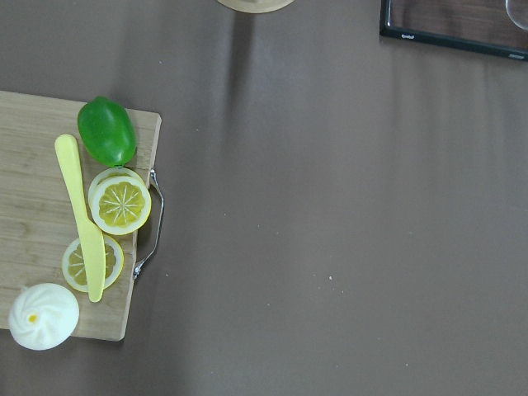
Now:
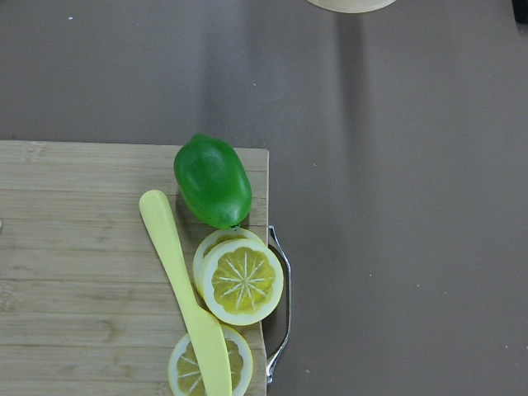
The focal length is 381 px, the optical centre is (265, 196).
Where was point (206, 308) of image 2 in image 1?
[93, 221]
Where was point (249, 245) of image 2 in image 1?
[129, 181]
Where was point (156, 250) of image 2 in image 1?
[64, 178]
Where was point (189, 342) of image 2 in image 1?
[79, 243]
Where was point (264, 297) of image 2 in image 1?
[135, 217]
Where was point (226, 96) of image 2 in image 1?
[137, 68]
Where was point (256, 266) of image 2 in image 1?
[132, 196]
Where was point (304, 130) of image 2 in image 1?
[193, 102]
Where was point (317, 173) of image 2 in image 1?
[198, 136]
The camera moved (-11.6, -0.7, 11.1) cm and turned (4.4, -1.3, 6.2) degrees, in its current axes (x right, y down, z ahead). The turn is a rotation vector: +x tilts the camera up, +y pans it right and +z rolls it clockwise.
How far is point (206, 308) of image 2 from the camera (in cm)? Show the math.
Same point in image 1: (93, 221)
Lens distortion: small
With the camera's turn undone = (93, 221) rotated by (-4.4, 1.3, -6.2) degrees = (107, 268)
Disparity in x = 107 - 206 = -99 px
Pixels from centre = 107 - 265 = -158 px
Depth = (focal length · move right - pixels from centre · move ahead) / disparity = (381 · (-11.6) - (-158) · 11.1) / (-99) = (-4419.6 - (-1753.8)) / (-99) = -2665.8 / (-99) = 26.9 cm
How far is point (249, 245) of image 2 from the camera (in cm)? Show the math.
Same point in image 1: (129, 181)
Lens distortion: small
With the camera's turn undone = (129, 181) rotated by (-4.4, 1.3, -6.2) degrees = (139, 224)
Disparity in x = 139 - 249 = -110 px
Pixels from centre = 139 - 265 = -126 px
Depth = (focal length · move right - pixels from centre · move ahead) / disparity = (381 · (-11.6) - (-126) · 11.1) / (-110) = (-4419.6 - (-1398.6)) / (-110) = -3021 / (-110) = 27.5 cm
